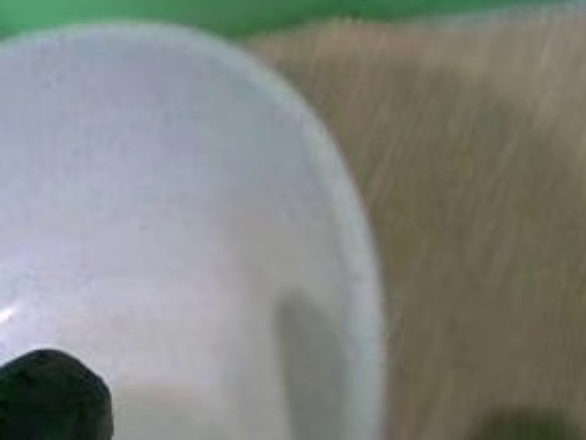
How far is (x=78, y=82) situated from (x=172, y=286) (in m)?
0.05

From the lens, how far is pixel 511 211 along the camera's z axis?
153 millimetres

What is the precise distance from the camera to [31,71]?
0.602ft

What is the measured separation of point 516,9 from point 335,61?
0.133 ft

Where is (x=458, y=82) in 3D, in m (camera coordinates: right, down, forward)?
(0.034, -0.028, 0.180)

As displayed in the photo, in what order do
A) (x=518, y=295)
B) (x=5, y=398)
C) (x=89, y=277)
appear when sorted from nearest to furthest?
(x=5, y=398) < (x=518, y=295) < (x=89, y=277)

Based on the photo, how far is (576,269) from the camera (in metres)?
0.14

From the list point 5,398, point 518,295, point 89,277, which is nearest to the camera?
point 5,398

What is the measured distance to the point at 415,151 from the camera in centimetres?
17.2

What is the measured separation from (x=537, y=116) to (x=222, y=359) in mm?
75

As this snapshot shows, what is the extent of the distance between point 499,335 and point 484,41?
73 millimetres

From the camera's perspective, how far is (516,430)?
12.6 centimetres

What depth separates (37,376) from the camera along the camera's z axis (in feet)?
0.30

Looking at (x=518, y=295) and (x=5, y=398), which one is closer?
(x=5, y=398)

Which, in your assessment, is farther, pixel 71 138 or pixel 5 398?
pixel 71 138

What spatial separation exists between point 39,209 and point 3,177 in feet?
0.04

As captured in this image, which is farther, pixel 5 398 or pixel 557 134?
pixel 557 134

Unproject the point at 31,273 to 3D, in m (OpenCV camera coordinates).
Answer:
(-0.056, 0.012, 0.189)

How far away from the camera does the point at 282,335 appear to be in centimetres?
14.5

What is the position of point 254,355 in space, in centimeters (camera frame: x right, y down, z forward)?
(-0.7, 2.3, 14.8)

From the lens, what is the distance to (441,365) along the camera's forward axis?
0.452 ft

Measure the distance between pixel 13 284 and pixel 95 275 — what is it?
0.02m

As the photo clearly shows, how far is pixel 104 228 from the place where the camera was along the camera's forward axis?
0.18 metres
